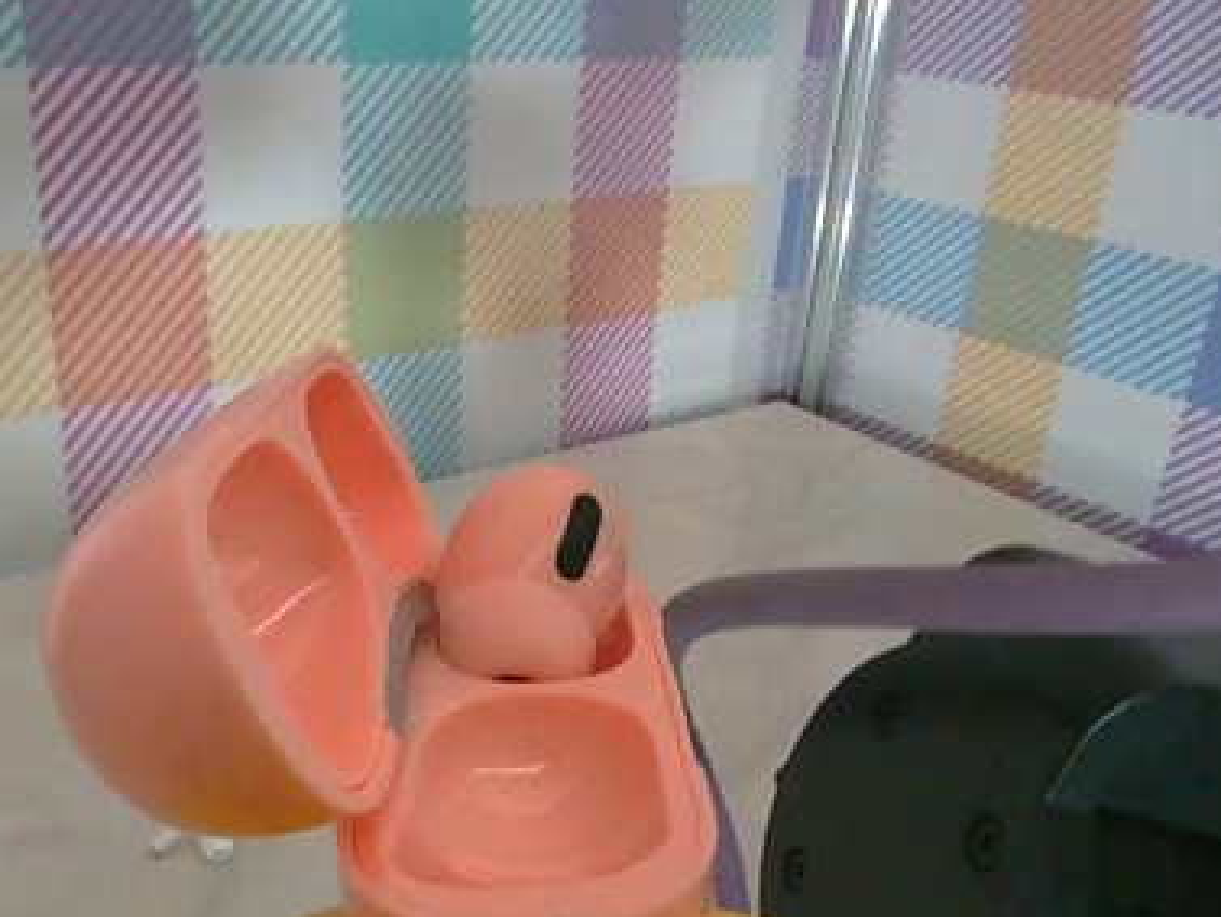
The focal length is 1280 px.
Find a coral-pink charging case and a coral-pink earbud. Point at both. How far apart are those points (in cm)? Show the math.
Coral-pink charging case: pixel (526, 834), depth ~ 7.3 cm
Coral-pink earbud: pixel (532, 571), depth ~ 9.5 cm
Difference in the image plane ~ 1.4 cm
Depth difference = 9.5 - 7.3 = 2.2 cm
Total distance = sqrt(difference in the image plane**2 + depth difference**2) = sqrt(1.4**2 + 2.2**2) = 2.6 cm
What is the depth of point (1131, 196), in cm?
83.0
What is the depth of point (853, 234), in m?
0.993
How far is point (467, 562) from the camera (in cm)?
9.6
